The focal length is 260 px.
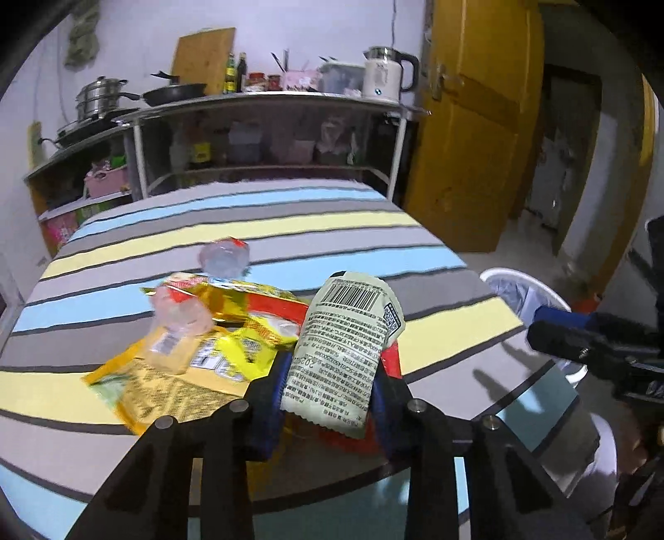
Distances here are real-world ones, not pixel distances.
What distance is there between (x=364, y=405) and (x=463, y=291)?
0.668 feet

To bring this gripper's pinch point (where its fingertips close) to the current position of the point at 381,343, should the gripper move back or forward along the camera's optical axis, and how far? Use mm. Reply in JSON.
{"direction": "back", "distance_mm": 26}

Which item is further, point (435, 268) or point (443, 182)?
point (443, 182)

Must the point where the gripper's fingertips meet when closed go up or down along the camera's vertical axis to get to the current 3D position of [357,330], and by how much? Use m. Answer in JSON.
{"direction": "up", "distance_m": 0.018}

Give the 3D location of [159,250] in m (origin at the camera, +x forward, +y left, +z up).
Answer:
(0.249, 0.198, 0.046)

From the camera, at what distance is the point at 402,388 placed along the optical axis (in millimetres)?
90

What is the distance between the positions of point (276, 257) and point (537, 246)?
2.573 meters

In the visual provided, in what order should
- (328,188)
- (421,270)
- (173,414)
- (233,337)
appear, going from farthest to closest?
(328,188), (421,270), (233,337), (173,414)

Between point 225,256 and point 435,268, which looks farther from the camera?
point 435,268

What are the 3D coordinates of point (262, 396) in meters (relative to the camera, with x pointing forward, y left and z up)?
(0.084, 0.024, -0.038)

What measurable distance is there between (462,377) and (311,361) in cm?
13.0

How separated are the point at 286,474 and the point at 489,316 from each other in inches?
8.83

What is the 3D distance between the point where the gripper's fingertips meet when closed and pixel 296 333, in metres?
0.028

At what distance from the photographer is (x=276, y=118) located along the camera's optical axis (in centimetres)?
102.9

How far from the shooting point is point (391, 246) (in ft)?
0.970

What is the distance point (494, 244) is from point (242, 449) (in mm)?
1793

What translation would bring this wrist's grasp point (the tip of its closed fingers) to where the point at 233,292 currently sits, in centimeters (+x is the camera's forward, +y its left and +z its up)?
(3.6, 6.5, 3.3)

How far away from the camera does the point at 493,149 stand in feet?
3.192

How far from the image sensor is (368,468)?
114mm

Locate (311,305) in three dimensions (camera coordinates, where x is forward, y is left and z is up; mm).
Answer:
(125, 9, -8)

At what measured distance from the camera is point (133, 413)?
3.70 inches

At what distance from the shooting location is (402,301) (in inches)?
8.80

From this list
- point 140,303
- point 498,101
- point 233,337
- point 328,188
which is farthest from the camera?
point 498,101

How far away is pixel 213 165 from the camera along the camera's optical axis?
101.7cm

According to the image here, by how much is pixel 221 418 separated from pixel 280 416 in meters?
0.023

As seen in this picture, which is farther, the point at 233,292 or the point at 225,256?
the point at 225,256

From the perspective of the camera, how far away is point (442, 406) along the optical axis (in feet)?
0.476
